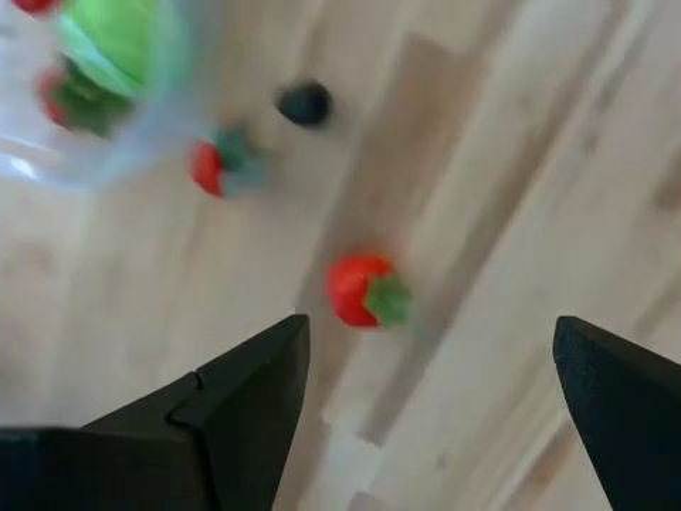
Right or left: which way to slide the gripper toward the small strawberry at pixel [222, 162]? left
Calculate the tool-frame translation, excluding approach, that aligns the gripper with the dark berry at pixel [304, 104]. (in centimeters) 5.6 left, 5.1 up
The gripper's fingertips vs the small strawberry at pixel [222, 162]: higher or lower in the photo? lower
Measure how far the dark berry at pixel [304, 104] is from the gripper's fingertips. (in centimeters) 15.3
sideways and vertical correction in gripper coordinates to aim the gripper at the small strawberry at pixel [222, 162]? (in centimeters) 9.9 left, 2.4 up
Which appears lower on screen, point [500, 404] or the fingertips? point [500, 404]
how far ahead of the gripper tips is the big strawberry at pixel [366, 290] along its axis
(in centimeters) 11.3
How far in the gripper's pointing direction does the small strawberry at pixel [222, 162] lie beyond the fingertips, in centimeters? 13.1
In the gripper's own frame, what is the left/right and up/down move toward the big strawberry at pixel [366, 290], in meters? 0.028 left, 0.036 down
